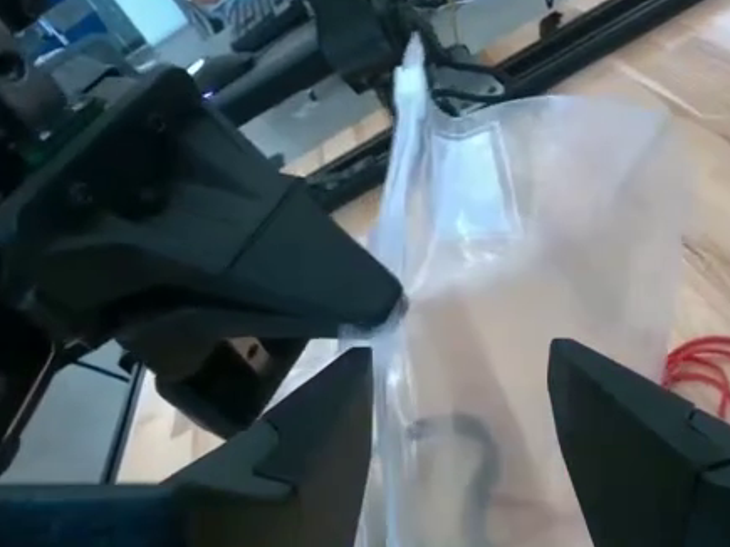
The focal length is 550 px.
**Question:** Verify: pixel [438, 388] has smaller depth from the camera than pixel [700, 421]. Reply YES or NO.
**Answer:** NO

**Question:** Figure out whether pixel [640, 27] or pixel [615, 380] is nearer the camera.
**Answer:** pixel [615, 380]

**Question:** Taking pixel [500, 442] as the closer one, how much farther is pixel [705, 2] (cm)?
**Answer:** around 20.3 cm

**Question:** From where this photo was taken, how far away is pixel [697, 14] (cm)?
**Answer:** around 49.1 cm

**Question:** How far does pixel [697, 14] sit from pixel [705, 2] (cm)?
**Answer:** around 2.1 cm

